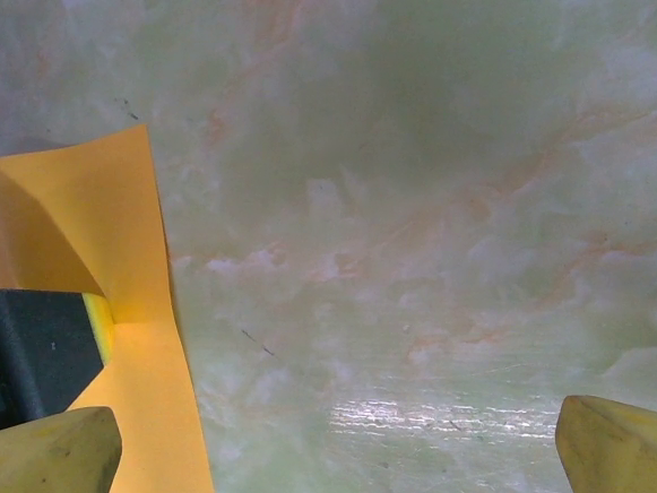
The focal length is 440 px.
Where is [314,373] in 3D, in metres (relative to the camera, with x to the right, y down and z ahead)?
(-0.005, 0.051, 0.175)

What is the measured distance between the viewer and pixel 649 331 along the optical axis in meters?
0.12

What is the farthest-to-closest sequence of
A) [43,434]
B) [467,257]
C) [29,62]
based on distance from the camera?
[29,62] > [467,257] > [43,434]

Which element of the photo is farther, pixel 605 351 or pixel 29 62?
pixel 29 62

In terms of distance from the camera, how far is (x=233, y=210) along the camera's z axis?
182 millimetres

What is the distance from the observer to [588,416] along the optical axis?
0.08 metres

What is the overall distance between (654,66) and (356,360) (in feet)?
0.41

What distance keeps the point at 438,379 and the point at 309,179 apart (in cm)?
8.5

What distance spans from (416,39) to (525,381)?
0.11 meters

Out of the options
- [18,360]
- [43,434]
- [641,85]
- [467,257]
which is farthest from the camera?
[18,360]

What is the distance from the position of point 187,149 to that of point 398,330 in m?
0.12

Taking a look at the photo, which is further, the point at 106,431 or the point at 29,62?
the point at 29,62

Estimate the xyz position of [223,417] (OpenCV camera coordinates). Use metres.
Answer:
(-0.049, 0.080, 0.203)

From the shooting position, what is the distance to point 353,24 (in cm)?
14.7

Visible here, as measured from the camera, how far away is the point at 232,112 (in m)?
0.17

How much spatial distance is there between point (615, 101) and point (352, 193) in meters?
0.08

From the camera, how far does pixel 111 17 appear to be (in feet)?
0.65

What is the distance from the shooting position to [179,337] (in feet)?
0.69

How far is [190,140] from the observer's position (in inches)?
7.39

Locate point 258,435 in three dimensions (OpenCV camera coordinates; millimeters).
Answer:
(-31, 84, 194)

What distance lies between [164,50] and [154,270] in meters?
0.10

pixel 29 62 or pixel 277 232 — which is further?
pixel 29 62

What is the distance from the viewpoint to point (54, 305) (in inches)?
7.21
